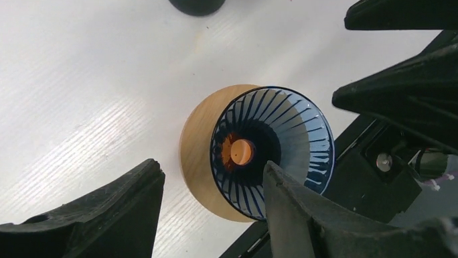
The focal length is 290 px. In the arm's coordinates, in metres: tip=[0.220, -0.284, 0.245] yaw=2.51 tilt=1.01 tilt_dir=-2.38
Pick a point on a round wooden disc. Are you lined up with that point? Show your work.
Round wooden disc: at (196, 134)
Spot straight below the gripper: (187, 163)
Gap right in the image: about 0.007 m
Gap up in the image: about 0.024 m
Image right, in the arm's axes = (cos(yaw), sin(yaw)) = (cos(2.51), sin(2.51)) = (-0.807, 0.590)
Image up, in the arm's axes = (-sin(yaw), cos(yaw)) = (-0.590, -0.807)
Move = gap right * image right + gap up * image up = 0.007 * (-0.807, 0.590) + 0.024 * (-0.590, -0.807) = (-0.020, -0.015) m
Target = tip + move = (0.220, -0.284) + (-0.020, -0.015) = (0.200, -0.299) m
Length of the move = sqrt((-0.020)^2 + (-0.015)^2) = 0.025 m
Lined up (within 0.02 m)? 0.025 >= 0.02, so no
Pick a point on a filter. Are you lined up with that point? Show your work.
Filter: at (270, 126)
Spot straight below the gripper: (187, 163)
Gap right in the image: about 0.072 m
Gap up in the image: about 0.033 m
Image right, in the arm's axes = (cos(yaw), sin(yaw)) = (cos(2.51), sin(2.51)) = (-0.807, 0.590)
Image up, in the arm's axes = (-sin(yaw), cos(yaw)) = (-0.590, -0.807)
Move = gap right * image right + gap up * image up = 0.072 * (-0.807, 0.590) + 0.033 * (-0.590, -0.807) = (-0.078, 0.016) m
Target = tip + move = (0.220, -0.284) + (-0.078, 0.016) = (0.142, -0.268) m
Length of the move = sqrt((-0.078)^2 + 0.016^2) = 0.080 m
Lined up (within 0.02 m)? 0.080 >= 0.02, so no
